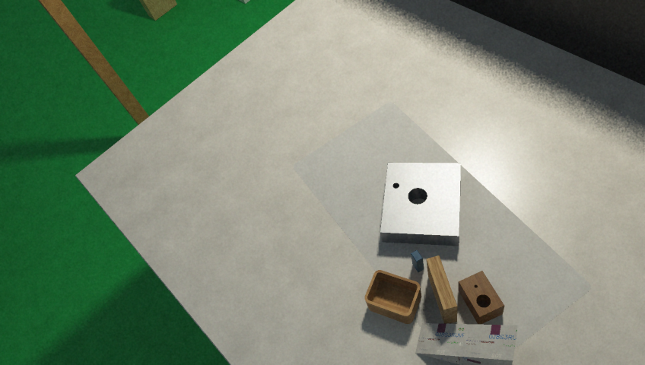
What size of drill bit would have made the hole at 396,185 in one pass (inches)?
0.5 in

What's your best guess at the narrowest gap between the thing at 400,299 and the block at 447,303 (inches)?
0.9 in

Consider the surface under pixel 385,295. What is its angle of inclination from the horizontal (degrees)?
0 degrees

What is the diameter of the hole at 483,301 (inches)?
0.9 in

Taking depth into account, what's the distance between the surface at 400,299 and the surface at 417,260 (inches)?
3.2 in

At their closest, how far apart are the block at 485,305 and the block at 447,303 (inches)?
0.8 in

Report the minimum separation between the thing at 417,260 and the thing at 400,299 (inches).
1.3 in

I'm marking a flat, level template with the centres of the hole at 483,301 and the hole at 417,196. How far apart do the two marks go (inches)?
9.4 in

